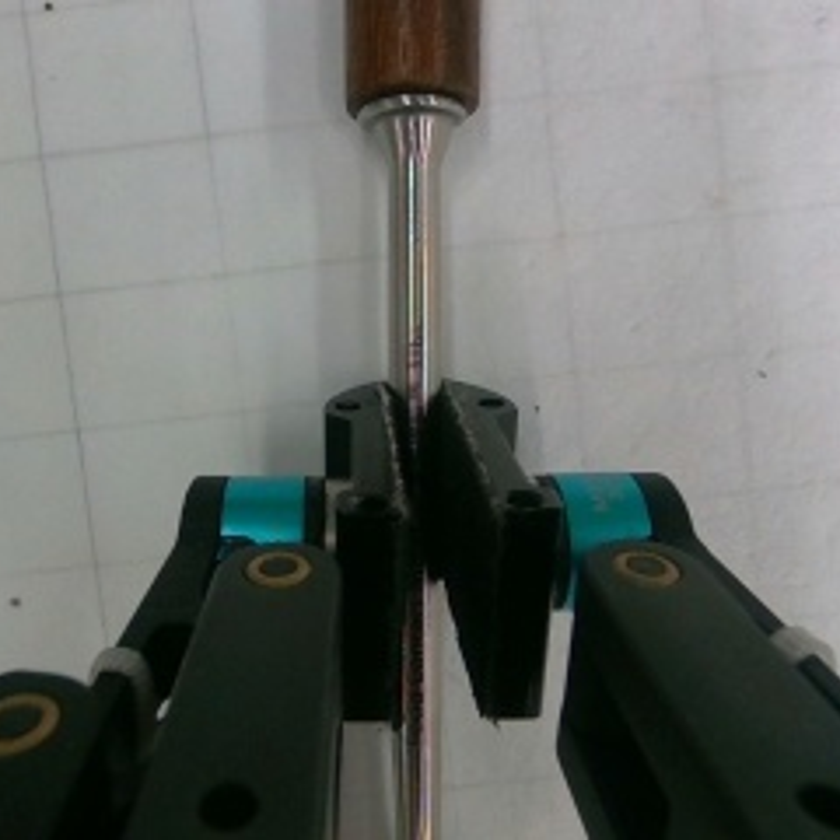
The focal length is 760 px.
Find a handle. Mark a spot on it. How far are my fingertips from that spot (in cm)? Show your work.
Where the fingertips would meet: at (395, 463), depth ≈ 11.2 cm
Handle: at (411, 36), depth ≈ 8.5 cm
Ahead = object depth − fingertip depth = 8.5 − 11.2 = -2.7 cm
Right of the fingertips ≈ 0.0 cm
Down from the fingertips ≈ -4.9 cm
Straight-line distance = √(ahead² + right² + down²) = √((-2.7)² + 0.0² + (-4.9)²) = 5.6 cm
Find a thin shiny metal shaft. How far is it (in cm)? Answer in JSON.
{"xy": [411, 120], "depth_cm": 8.8}
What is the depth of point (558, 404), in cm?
10.9
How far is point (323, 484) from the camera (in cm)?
8.2
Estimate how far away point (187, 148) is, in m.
0.107
